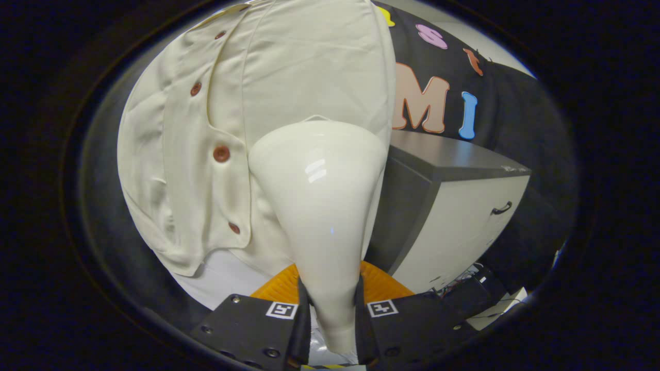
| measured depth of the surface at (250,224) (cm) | 14 |
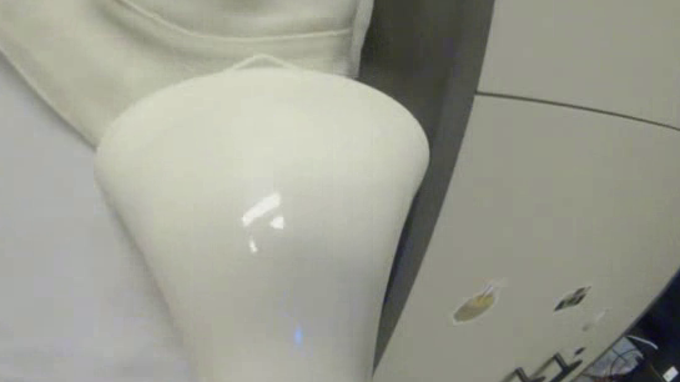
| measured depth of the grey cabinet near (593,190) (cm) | 25 |
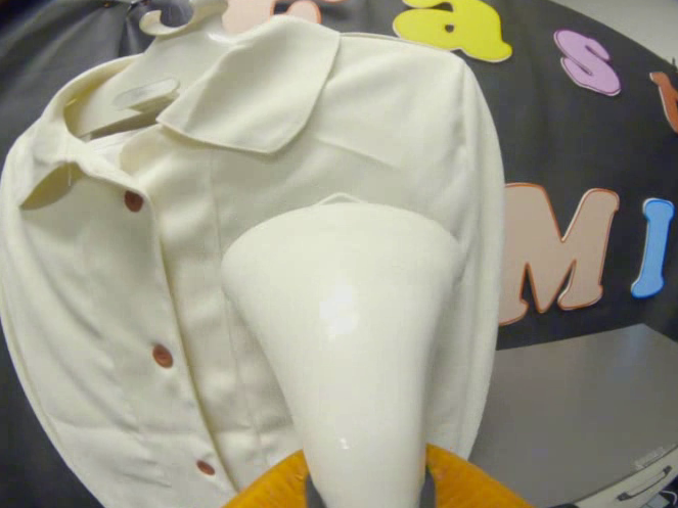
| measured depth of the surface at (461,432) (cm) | 19 |
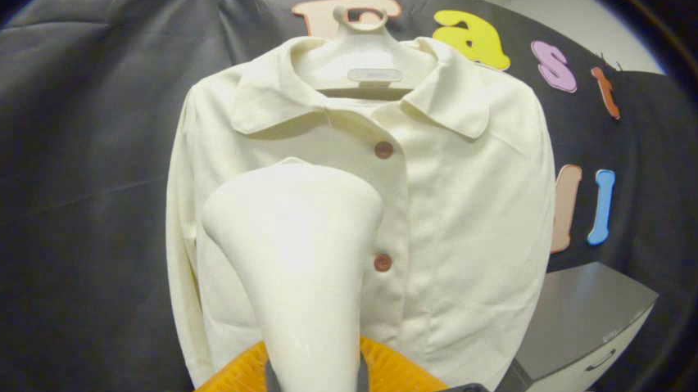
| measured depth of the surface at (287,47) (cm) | 21 |
